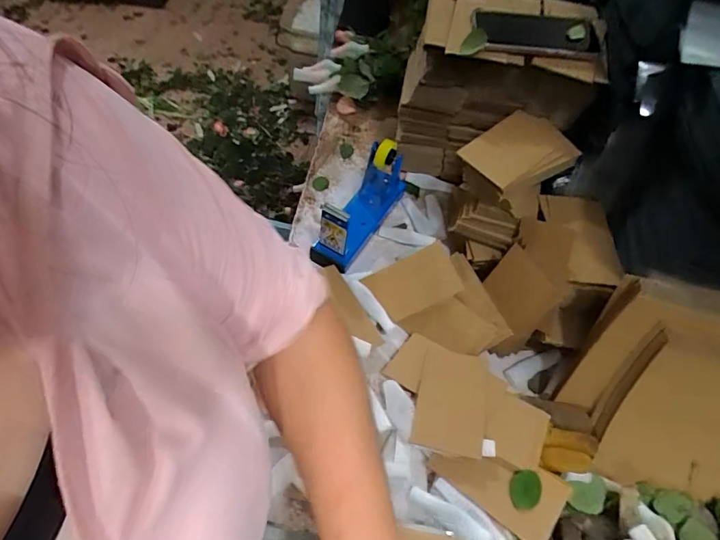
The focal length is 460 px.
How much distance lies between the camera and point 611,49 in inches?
24.80

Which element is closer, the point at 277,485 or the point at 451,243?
the point at 277,485

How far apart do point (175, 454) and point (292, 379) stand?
0.14m

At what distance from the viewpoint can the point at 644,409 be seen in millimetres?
531

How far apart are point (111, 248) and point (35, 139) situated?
0.05 meters

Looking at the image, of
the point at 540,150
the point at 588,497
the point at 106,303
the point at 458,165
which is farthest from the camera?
the point at 458,165

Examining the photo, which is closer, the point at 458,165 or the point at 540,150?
the point at 540,150

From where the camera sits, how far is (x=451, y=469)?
53.1 centimetres

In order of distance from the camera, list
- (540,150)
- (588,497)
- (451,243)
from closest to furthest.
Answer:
(588,497)
(540,150)
(451,243)

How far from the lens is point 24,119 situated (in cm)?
17.8

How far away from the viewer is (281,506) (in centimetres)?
51.6

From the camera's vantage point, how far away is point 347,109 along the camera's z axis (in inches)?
39.39

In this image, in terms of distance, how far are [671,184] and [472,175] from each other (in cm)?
22.9

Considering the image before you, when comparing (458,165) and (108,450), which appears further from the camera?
(458,165)

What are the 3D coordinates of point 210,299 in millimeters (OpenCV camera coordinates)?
(-84, 16, 257)

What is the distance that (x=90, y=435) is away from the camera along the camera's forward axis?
0.18 meters

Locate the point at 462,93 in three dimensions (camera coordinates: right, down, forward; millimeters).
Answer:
(161, -277, 719)

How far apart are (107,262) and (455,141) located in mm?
715

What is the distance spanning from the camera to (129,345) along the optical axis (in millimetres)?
202

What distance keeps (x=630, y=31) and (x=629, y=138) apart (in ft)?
0.42

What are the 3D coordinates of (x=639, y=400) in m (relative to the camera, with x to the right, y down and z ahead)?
(0.321, 0.150, 0.526)

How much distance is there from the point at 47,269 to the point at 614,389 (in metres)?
0.59

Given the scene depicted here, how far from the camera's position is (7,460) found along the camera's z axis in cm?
17.1
